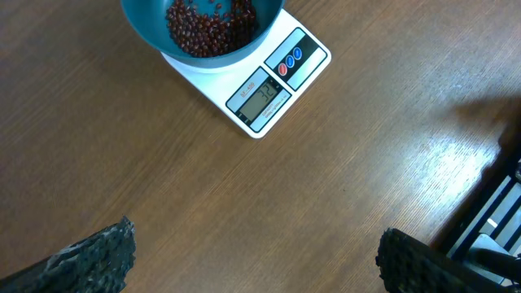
Input: Looking at the image, how far left or right of the fingertips is the blue bowl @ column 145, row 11 in mm? Return JSON. Use signs: + is right.
Output: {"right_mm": -128}
Input: What's the camera's distance to the blue bowl in mm? Return JSON.
Output: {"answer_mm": 290}
Input: In a straight line, how far is the white scale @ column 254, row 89 from the fingertips in mm? Return JSON.
Output: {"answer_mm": 261}
